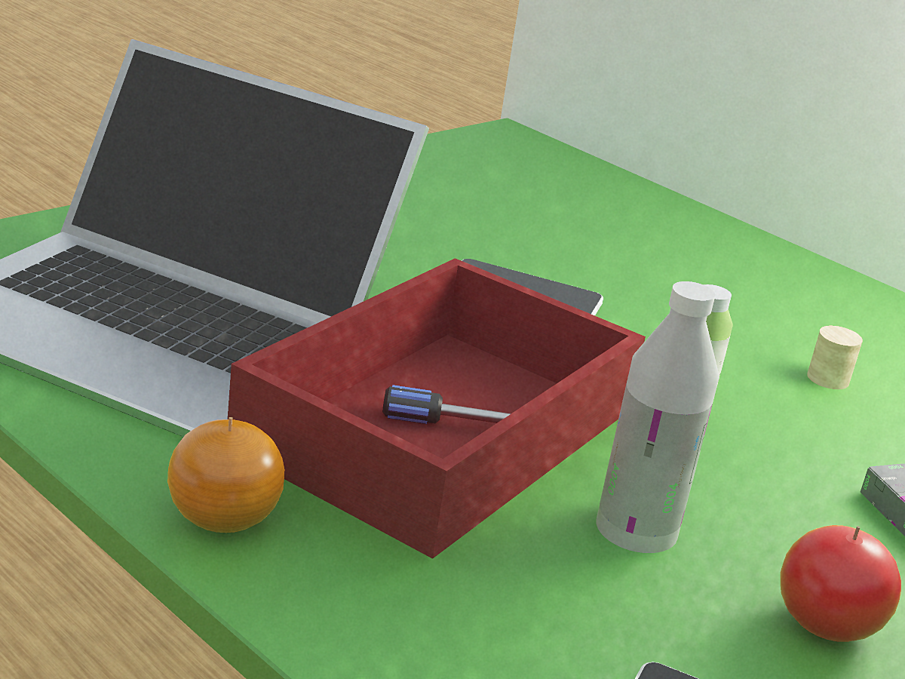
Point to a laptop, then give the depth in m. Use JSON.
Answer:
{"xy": [203, 235], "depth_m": 1.308}

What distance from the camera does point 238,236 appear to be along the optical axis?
51.05 inches

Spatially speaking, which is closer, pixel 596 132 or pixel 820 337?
pixel 820 337

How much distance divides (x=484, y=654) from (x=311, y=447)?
21.4cm

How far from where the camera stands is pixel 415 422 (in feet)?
3.746

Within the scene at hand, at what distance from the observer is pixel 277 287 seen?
4.191 ft

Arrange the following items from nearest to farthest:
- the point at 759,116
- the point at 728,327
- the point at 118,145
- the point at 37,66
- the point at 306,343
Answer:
the point at 306,343 < the point at 728,327 < the point at 118,145 < the point at 759,116 < the point at 37,66

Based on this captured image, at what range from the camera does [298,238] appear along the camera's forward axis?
127.7 centimetres

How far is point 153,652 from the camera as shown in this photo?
7.230ft

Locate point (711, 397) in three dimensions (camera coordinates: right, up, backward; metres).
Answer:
(0.184, -0.042, -0.986)

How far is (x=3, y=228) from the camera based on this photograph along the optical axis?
137.4 centimetres

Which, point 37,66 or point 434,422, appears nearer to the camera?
point 434,422

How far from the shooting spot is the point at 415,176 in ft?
5.430

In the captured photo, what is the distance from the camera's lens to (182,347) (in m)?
1.185

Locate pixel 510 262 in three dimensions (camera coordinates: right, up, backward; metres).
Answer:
(0.062, 0.081, -1.469)

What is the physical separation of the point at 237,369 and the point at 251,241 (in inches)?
10.79

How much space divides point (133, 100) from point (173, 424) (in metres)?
0.414

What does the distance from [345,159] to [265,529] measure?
41.3 cm

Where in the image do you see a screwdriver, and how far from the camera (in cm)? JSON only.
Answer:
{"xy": [429, 407], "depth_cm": 113.3}
